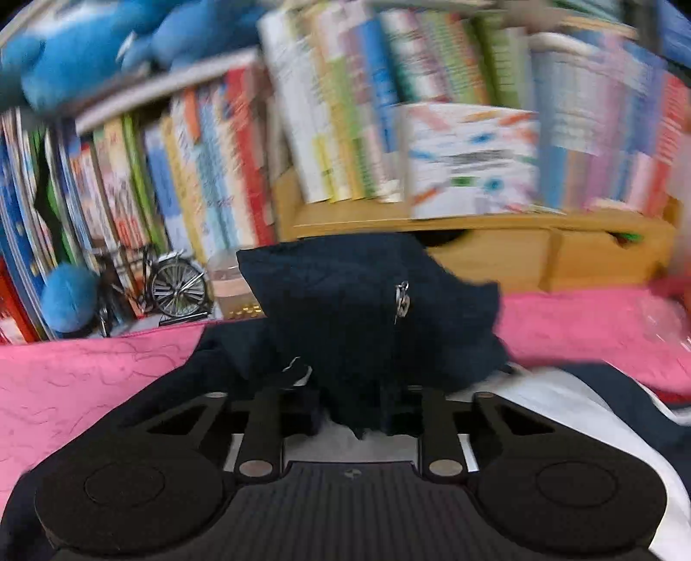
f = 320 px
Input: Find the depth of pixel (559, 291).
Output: Looks like 275 mm.
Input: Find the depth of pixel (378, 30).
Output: Looks like 223 mm.
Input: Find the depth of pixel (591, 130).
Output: Looks like 222 mm.
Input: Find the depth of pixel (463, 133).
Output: Looks like 214 mm.
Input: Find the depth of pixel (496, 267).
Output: Looks like 269 mm.
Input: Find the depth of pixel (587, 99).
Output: Looks like 205 mm.
